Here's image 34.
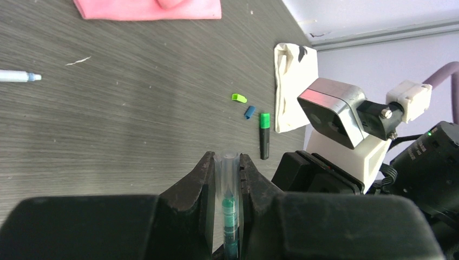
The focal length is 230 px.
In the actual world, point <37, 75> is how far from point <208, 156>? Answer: about 6.9 inches
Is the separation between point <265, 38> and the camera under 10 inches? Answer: no
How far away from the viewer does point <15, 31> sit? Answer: about 7.5 inches
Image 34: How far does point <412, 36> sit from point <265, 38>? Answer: about 18.3 inches
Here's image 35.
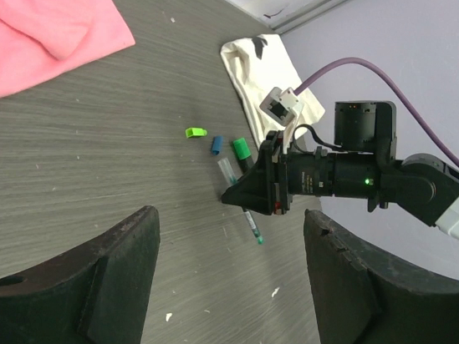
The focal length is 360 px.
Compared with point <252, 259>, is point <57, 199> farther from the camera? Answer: no
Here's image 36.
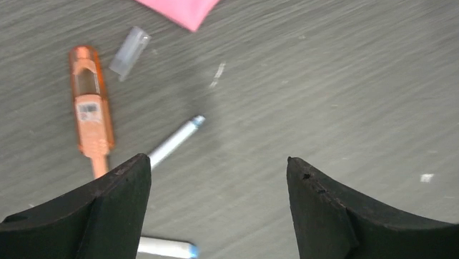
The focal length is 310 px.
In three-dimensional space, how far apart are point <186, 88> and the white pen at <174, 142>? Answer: about 1.8 inches
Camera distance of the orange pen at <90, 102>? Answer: about 9.2 inches
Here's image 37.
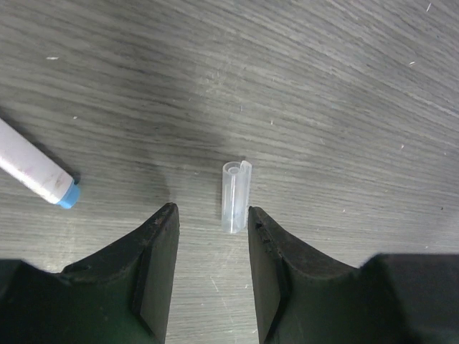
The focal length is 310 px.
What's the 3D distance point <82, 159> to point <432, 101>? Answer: about 7.3 inches
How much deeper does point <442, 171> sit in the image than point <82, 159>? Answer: about 3.9 inches
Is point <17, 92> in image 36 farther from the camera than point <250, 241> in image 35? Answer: no
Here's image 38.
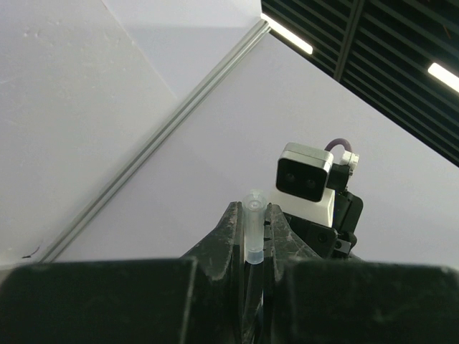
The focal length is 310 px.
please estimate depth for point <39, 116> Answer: about 23.1 inches
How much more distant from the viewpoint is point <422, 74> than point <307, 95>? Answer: about 52.5 inches
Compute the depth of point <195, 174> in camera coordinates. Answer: about 35.0 inches
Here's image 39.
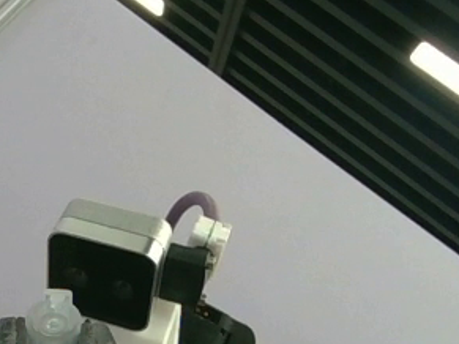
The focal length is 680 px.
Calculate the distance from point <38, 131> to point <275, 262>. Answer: about 13.6 inches
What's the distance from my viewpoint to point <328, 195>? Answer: about 36.1 inches
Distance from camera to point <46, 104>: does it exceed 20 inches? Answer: yes
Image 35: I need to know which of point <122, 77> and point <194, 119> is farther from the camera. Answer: point <194, 119>
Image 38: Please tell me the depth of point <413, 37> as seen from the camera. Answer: about 81.5 inches
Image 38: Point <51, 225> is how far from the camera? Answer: about 32.8 inches
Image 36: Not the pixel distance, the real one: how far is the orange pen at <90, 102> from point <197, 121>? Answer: about 3.3 inches
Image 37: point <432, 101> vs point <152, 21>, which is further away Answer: point <432, 101>
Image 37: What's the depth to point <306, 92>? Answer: about 5.6 inches
